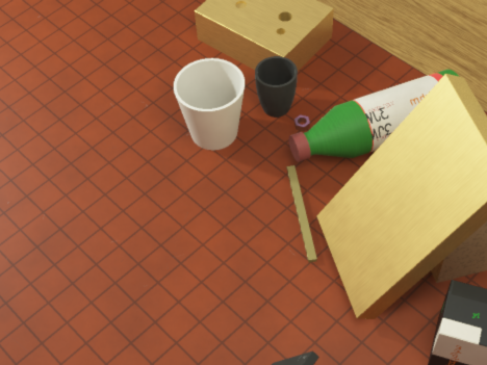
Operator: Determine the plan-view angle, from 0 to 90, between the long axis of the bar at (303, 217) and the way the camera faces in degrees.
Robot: 5
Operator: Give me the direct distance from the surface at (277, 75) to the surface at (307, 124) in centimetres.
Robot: 6.8
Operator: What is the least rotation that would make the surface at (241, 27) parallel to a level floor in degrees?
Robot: 1
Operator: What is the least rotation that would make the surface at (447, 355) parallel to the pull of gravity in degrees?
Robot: 0
